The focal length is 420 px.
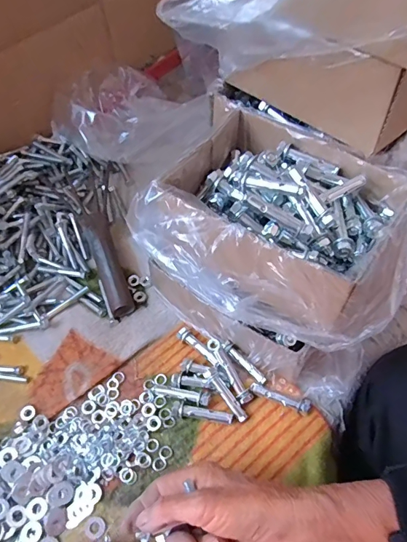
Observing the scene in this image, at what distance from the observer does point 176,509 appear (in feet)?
0.923

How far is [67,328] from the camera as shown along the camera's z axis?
1.467ft

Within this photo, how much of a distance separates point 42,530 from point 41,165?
1.369 ft

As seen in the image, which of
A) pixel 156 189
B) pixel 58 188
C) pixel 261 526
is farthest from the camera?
pixel 58 188

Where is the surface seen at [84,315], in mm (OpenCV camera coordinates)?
(-129, 49, 454)

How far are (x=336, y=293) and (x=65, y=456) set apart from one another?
0.277 meters

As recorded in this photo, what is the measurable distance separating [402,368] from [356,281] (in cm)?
14.4

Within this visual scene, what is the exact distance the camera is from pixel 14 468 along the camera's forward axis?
360 mm

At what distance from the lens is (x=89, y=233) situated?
0.476 meters

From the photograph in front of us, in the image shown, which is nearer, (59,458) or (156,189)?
(156,189)

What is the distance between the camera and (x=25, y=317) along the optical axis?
0.448 meters

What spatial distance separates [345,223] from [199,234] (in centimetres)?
12.4

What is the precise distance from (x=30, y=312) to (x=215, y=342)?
201mm

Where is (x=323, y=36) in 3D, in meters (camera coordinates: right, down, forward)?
(0.084, -0.163, 0.297)

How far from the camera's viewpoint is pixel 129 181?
552 millimetres

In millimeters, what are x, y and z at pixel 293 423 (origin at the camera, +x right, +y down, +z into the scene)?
(84, 142, 380)

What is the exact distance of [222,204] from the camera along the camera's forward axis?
0.356 meters

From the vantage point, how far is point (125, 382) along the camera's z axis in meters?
0.412

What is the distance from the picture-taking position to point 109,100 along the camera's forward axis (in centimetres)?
55.7

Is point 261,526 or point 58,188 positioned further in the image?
point 58,188

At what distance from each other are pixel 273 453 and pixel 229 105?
32.1 cm

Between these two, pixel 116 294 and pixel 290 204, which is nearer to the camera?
pixel 290 204

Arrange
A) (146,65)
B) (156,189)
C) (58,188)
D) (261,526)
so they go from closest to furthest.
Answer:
(261,526), (156,189), (58,188), (146,65)
